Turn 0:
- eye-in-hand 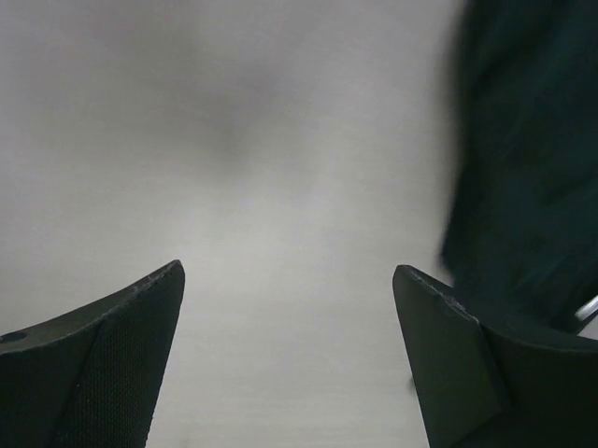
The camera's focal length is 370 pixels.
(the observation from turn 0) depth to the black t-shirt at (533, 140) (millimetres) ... 277
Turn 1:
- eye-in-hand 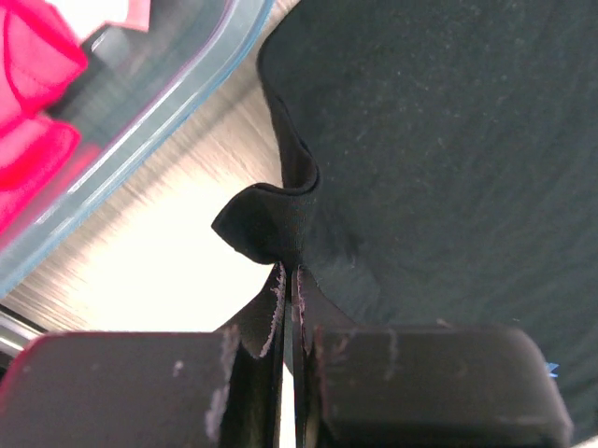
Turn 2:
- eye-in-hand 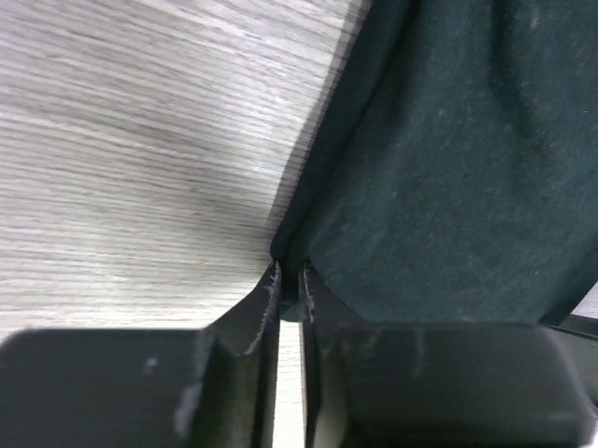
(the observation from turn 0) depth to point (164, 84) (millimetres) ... 198
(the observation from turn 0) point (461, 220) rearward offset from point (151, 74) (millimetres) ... 95
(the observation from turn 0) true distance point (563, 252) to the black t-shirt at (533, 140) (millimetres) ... 122
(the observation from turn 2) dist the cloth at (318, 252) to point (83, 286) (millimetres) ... 85
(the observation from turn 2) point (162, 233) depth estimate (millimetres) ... 124
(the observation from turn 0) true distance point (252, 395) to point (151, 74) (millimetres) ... 248
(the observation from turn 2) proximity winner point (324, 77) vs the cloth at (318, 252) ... point (324, 77)
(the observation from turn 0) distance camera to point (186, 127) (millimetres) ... 209
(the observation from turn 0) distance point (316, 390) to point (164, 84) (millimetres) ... 267
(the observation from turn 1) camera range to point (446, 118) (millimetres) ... 260
